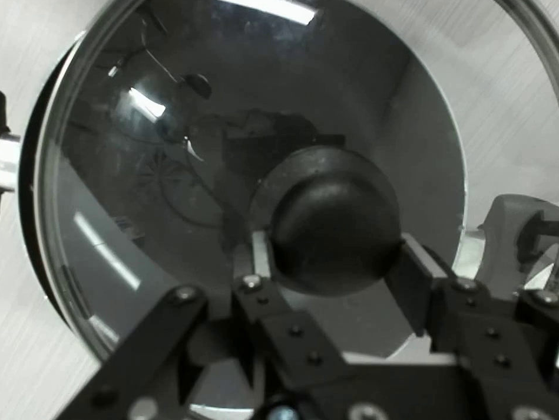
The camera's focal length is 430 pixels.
Query: Find the distance between the spot at pixel [288, 123] and the camera. In inches, please. Round it. Return JSON.
Result: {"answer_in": 9}
Query: How far away does the spot at pixel [61, 379] sit from the point where this was shot, in inches? Round it. Return JSON.
Result: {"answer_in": 16}
Query: Give me the depth of the spot at pixel [265, 95]. In inches, please. Round it. Return JSON.
Result: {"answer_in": 9}
Query: Is the spot at pixel [516, 335] farther from the camera than the spot at pixel [307, 181], or is it the other way around? Return JSON.
Result: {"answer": "spot at pixel [307, 181]"}
Query: I'd like to know which is nearer the camera: the spot at pixel [198, 146] or the spot at pixel [532, 384]. Return JSON.
Result: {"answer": "spot at pixel [532, 384]"}
Query: Report the point-to-point distance between the spot at pixel [288, 123] and the spot at pixel [61, 379]. In inches, please. Round it. Return JSON.
Result: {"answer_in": 14}
